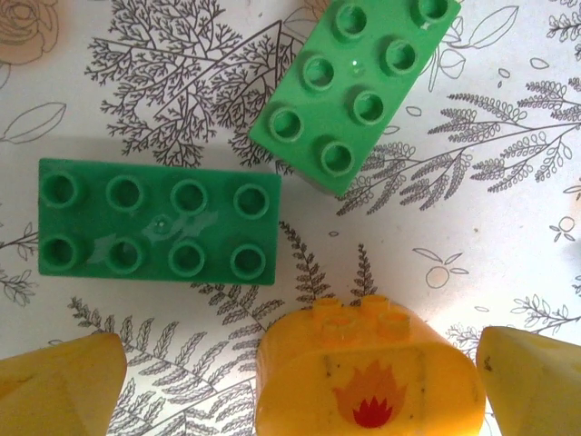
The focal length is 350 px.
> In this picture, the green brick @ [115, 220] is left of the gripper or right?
Easy: left.
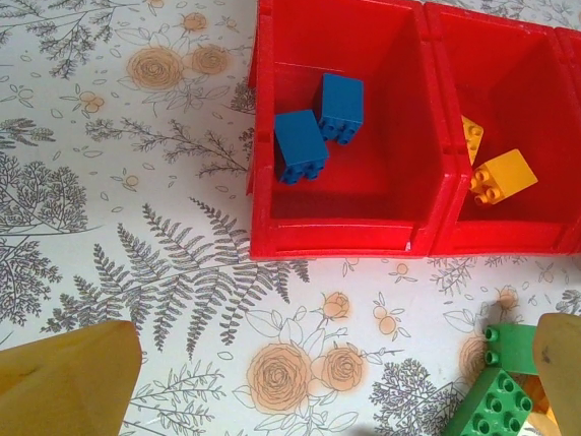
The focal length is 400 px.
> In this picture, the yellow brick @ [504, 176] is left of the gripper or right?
Easy: right.
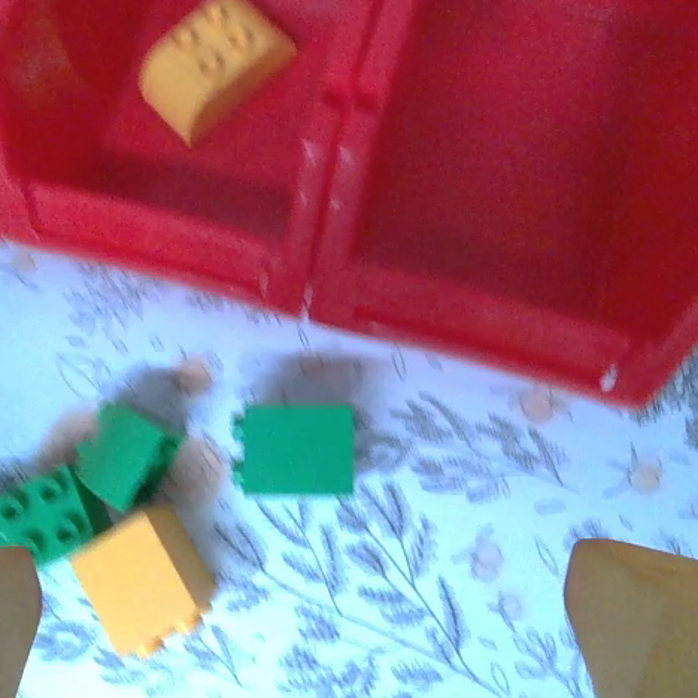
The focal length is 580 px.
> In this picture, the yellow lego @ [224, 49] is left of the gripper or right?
Easy: left.
